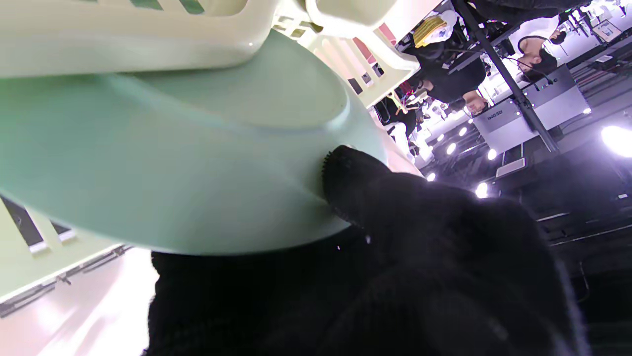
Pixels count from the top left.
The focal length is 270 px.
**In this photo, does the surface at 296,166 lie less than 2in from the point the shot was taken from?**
nope

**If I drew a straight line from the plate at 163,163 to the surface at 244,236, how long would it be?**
roughly 1.3in

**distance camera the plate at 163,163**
roughly 3.1in

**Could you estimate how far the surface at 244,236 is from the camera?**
roughly 3.3in

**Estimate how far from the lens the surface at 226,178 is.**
roughly 3.4in

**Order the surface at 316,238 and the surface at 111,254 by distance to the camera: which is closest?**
the surface at 316,238

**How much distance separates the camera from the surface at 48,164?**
roughly 2.9in

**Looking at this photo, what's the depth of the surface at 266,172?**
roughly 3.6in

